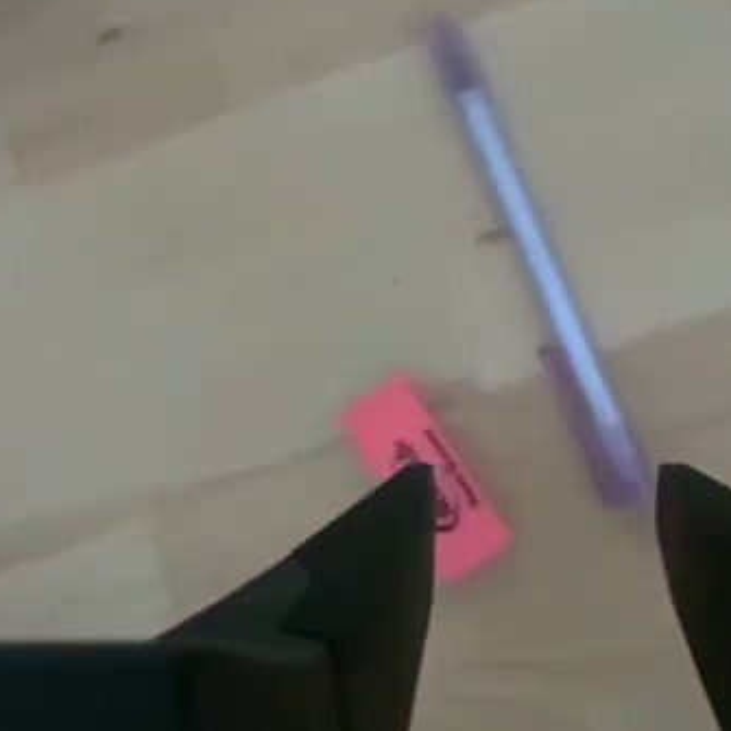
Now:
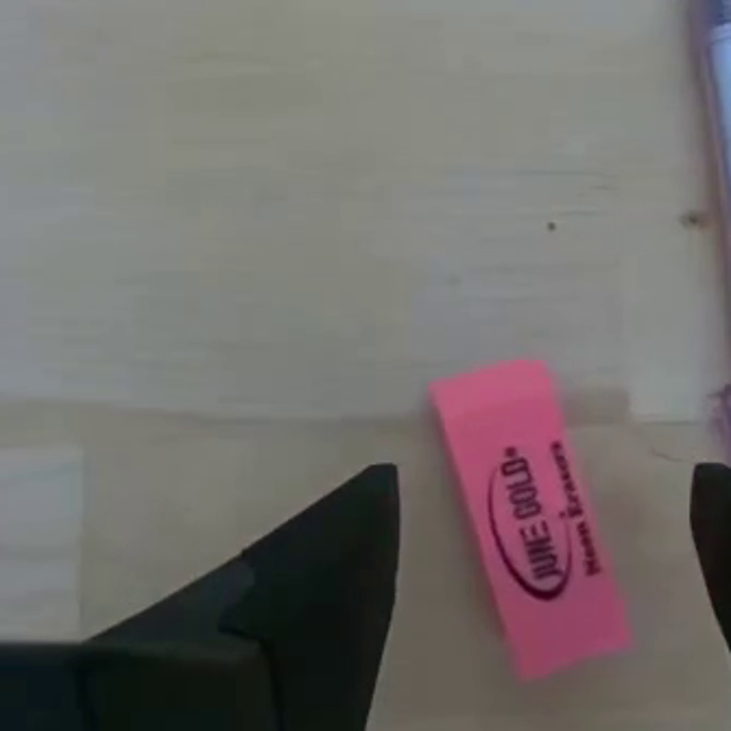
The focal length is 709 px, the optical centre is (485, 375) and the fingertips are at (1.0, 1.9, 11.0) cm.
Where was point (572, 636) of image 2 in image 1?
[472, 553]
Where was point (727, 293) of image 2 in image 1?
[525, 281]
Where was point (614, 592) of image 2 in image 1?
[492, 515]
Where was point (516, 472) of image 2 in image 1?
[406, 456]
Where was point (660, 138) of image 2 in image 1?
[448, 188]
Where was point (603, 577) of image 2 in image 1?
[482, 507]
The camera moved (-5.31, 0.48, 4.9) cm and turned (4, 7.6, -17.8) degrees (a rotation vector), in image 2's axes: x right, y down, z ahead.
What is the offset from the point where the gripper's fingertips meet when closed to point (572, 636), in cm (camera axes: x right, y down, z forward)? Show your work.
Match in image 1: (472, 553)
Lens distortion: small
Without the rotation = (472, 553) rotated by (-4, -7.6, 17.8) degrees = (313, 581)
Parallax in x = 313 - 572 = -259 px
Pixels from centre = 313 - 485 = -172 px
Depth = (focal length * move right - pixels from centre * move ahead) / parallax = (709 * (-5.31) - (-172) * 4.9) / (-259) = (-3764.79 - (-842.8)) / (-259) = -2921.99 / (-259) = 11.3 cm
Right of the camera = (x - centre x) * depth / focal length = (572 - 485) * 11.3 / 709 = 1.4 cm
Down from the camera = (y - centre y) * depth / focal length = (636 - 375) * 11.3 / 709 = 4.2 cm
From the fingertips = (right, down, depth) - fingertips = (1.4, 4.2, 11.3) - (1.0, 1.9, 11.0) = (0.4, 2.3, 0.3) cm
Between the fingers? no
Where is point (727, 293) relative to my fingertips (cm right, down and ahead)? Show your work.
Match in image 1: (525, 281)
Lens distortion: small
Without the rotation = (525, 281) rotated by (-4, -7.6, 17.8) degrees = (451, 332)
Parallax in x = 451 - 727 = -276 px
Pixels from centre = 451 - 485 = -34 px
Depth = (focal length * move right - pixels from centre * move ahead) / parallax = (709 * (-5.31) - (-34) * 4.9) / (-276) = (-3764.79 - (-166.6)) / (-276) = -3598.19 / (-276) = 13.0 cm
Right of the camera = (x - centre x) * depth / focal length = (727 - 485) * 13.0 / 709 = 4.4 cm
Down from the camera = (y - centre y) * depth / focal length = (293 - 375) * 13.0 / 709 = -1.5 cm
From the fingertips = (right, down, depth) - fingertips = (4.4, -1.5, 13.0) - (1.0, 1.9, 11.0) = (3.4, -3.4, 2.0) cm
Between the fingers? no
